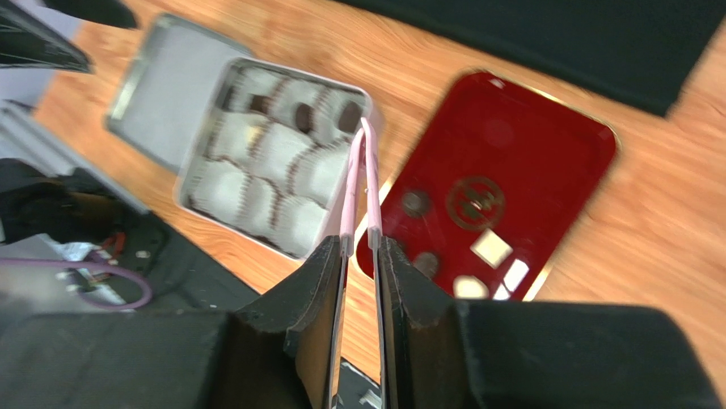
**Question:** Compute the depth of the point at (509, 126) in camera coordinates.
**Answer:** 0.364m.

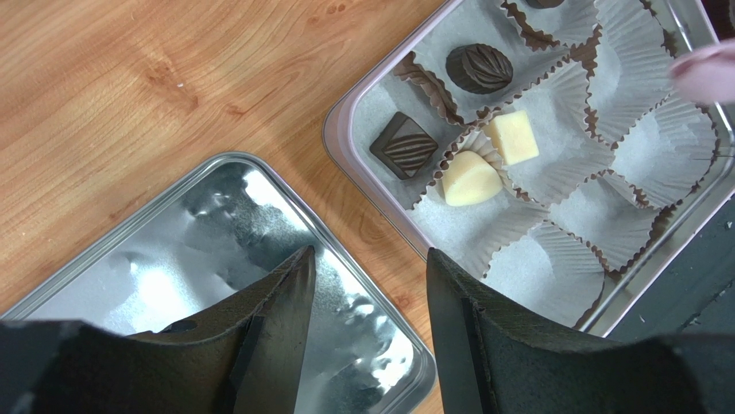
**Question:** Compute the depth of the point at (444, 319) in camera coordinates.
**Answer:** 0.111m.

